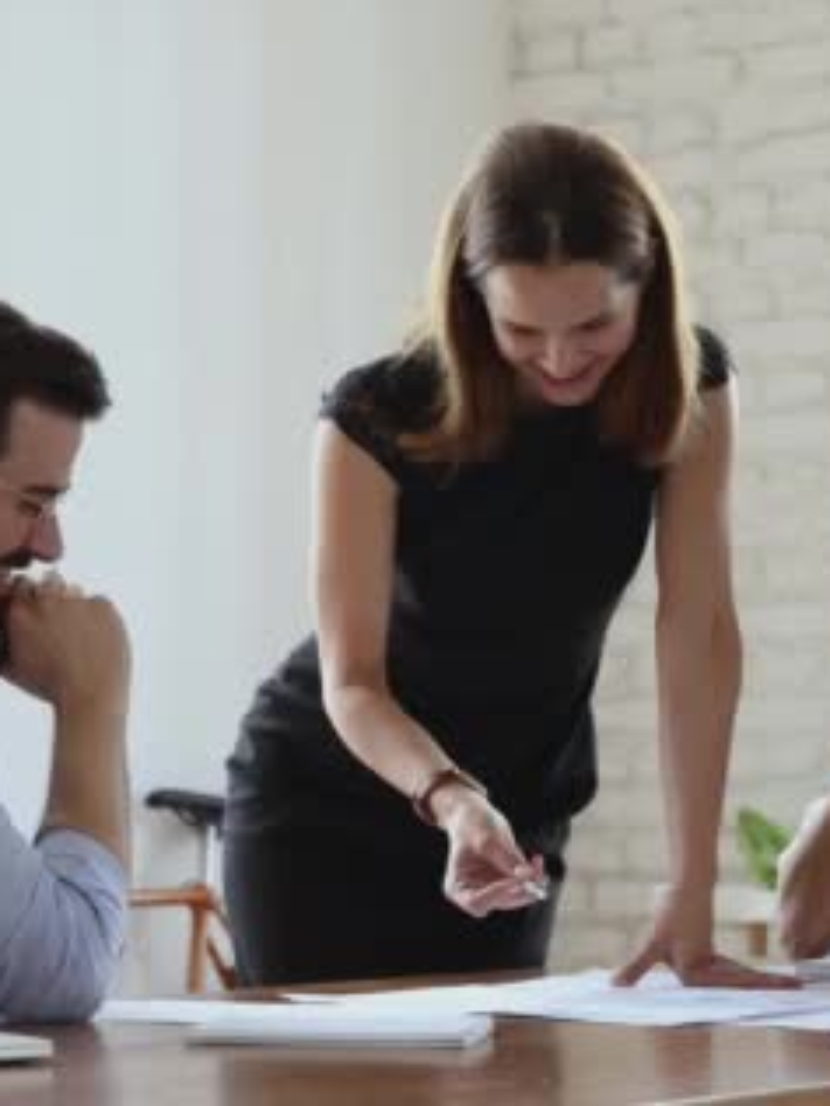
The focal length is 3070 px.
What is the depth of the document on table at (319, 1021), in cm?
201.2
